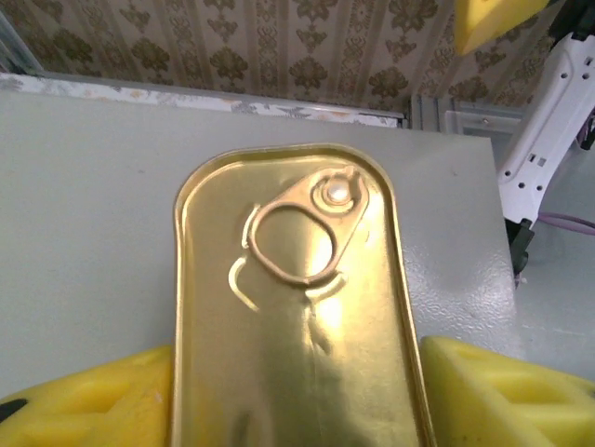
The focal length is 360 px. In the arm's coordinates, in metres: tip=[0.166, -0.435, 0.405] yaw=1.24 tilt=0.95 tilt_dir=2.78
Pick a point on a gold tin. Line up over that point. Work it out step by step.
Gold tin: pixel (296, 346)
Going straight down, the gripper lands at: (307, 356)
Gap right in the image ≈ -0.003 m
Gap up in the image ≈ -0.001 m
Image right, in the arm's axes = (cos(yaw), sin(yaw)) = (cos(1.24), sin(1.24)) = (0.325, 0.946)
Image up, in the arm's axes = (-sin(yaw), cos(yaw)) = (-0.946, 0.325)
Move = gap right × image right + gap up × image up = -0.003 × (0.325, 0.946) + (-0.001) × (-0.946, 0.325) = (0.000, -0.003) m
New position = tip + move = (0.166, -0.435) + (0.000, -0.003) = (0.166, -0.438) m
Length of the move = √(0.000² + (-0.003)²) = 0.003 m
Lined up to begin with (within 0.02 m)? 0.003 < 0.02, so yes
